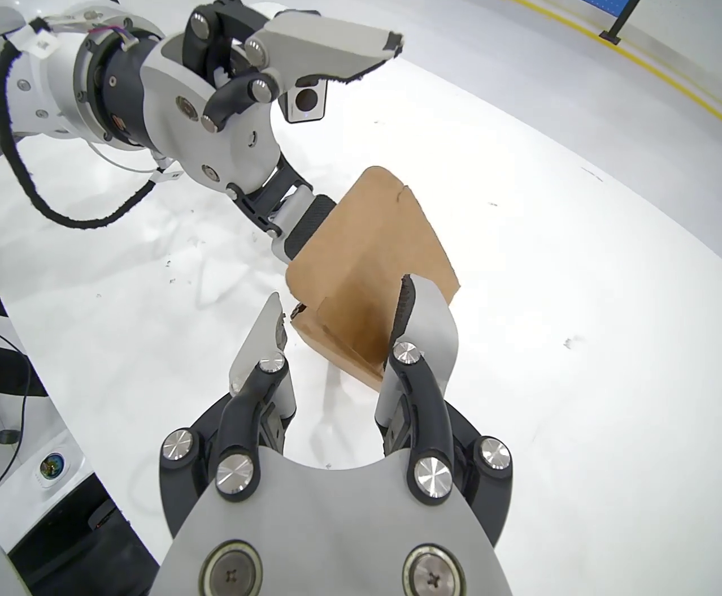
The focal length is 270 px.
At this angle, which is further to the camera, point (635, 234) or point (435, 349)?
point (635, 234)

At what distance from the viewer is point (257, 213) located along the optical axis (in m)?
0.166

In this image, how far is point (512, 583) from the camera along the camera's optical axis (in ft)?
0.618

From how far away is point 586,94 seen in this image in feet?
4.570

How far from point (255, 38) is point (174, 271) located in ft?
0.776

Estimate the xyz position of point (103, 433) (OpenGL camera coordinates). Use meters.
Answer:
(-0.218, -0.116, -0.210)

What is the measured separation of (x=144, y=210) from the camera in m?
0.283

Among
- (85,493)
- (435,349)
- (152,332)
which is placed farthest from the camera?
(85,493)

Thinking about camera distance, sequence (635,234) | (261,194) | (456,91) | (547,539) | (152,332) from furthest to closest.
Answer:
(456,91) > (635,234) > (152,332) > (547,539) > (261,194)

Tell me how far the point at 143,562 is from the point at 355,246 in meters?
0.687

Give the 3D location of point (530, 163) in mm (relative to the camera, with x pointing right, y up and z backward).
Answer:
(206, 163, -327)

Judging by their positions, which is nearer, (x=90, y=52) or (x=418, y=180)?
(x=90, y=52)

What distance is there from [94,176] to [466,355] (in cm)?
46.5

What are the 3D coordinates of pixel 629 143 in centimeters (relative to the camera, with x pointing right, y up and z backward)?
(135.0, 77.1, -128.5)

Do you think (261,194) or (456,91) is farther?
(456,91)

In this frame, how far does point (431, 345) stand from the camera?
0.094 metres

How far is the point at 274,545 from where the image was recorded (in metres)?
0.048

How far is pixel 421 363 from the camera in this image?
83 millimetres

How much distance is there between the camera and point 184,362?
23.2cm

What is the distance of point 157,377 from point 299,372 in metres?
0.125

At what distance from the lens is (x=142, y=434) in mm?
211

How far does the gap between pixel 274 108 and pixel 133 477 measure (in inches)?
16.49

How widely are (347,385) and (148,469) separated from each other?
17.1 cm
